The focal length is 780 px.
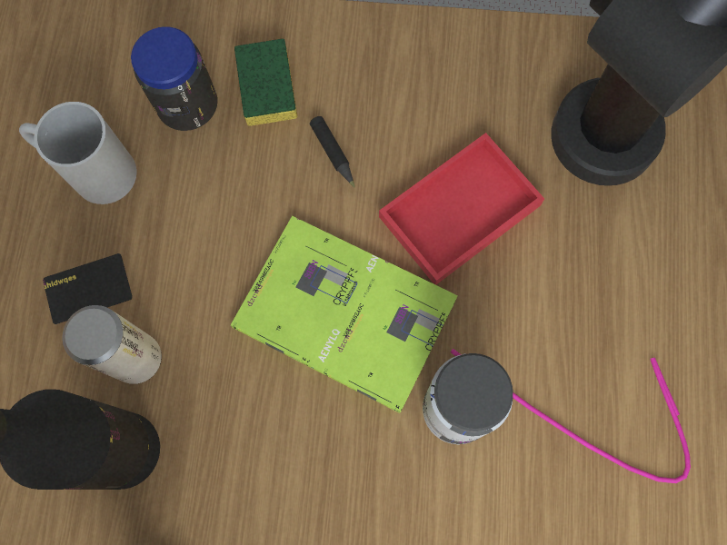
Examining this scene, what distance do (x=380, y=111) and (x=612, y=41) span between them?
287 mm

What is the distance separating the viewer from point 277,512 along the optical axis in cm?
76.1

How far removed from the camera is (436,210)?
0.839 metres

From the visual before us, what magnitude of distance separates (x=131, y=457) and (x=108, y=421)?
6.7cm

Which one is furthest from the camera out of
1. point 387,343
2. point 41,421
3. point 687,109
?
point 687,109

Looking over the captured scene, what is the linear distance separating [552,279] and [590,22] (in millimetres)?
314

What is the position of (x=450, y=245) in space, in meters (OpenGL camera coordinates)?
(0.092, 0.028, -0.828)

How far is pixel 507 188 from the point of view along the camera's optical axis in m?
0.844

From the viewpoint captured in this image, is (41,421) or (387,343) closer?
(41,421)

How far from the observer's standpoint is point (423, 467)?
0.770 m

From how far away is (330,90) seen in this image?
883 mm

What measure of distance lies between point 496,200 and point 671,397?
0.879 feet

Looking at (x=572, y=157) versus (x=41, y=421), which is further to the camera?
(x=572, y=157)

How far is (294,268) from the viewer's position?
81.4cm

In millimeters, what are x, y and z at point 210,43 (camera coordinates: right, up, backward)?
(-177, 266, -903)

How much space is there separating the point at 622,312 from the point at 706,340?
0.088 m

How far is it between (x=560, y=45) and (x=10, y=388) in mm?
705

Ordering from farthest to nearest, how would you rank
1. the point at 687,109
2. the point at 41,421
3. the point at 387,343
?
the point at 687,109, the point at 387,343, the point at 41,421

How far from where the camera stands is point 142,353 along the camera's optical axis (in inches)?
29.02

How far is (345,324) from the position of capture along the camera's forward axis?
79.7 centimetres

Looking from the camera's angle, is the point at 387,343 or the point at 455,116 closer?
the point at 387,343

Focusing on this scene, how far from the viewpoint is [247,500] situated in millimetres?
765

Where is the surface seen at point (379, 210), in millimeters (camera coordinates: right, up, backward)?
(17, 67, -844)
